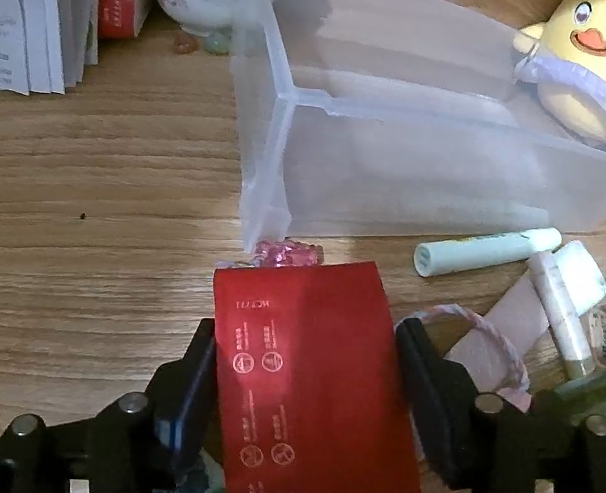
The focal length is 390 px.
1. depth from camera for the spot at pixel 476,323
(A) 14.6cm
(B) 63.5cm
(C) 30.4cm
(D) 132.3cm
(A)
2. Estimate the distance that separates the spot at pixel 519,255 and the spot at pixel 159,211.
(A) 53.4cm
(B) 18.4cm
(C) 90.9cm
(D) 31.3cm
(B)
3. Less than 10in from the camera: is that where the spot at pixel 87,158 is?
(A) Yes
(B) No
(A)
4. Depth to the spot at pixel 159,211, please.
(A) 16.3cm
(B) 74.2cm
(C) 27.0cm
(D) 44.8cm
(A)
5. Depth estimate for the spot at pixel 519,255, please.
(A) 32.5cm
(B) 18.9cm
(B)
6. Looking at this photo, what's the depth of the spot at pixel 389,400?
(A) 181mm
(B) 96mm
(B)
